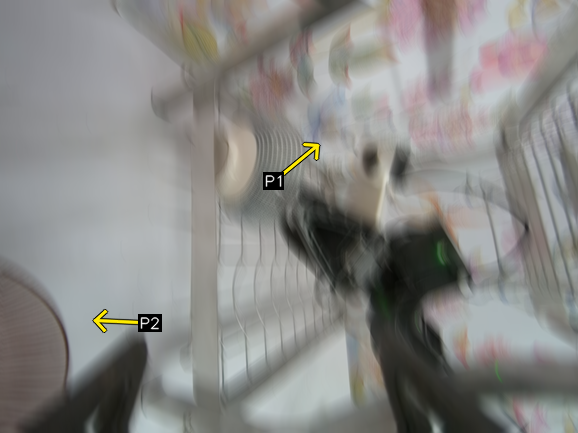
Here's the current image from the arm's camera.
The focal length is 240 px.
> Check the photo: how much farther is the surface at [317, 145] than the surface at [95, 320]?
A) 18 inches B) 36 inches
A
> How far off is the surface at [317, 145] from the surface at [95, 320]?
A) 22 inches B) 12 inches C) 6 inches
A
